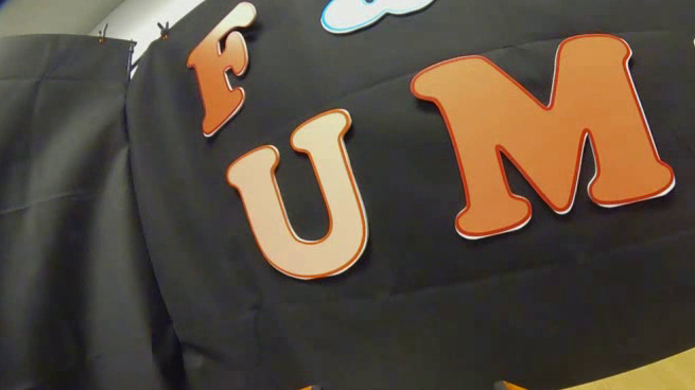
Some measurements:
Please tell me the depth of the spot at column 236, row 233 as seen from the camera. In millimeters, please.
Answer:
Depth: 735 millimeters.
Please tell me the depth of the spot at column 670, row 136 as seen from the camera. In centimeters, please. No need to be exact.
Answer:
Looks like 36 centimeters.
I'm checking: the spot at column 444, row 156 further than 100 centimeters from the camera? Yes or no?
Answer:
No.
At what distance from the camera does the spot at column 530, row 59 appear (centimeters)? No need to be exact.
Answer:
It's about 47 centimeters away.
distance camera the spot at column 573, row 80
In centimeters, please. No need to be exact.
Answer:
Estimated at 44 centimeters.
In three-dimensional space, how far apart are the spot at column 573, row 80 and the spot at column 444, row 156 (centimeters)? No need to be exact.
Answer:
27 centimeters
